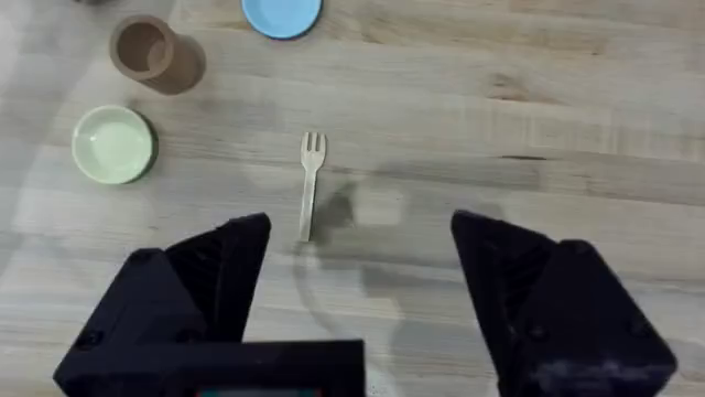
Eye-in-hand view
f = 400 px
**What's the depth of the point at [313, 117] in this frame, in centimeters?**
41.4

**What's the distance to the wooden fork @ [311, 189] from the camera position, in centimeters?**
41.1

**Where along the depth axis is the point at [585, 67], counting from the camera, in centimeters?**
41.5

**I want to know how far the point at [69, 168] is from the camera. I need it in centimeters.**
41.3

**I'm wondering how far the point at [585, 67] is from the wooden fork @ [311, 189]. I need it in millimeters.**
309

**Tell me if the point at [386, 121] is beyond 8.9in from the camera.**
Yes.

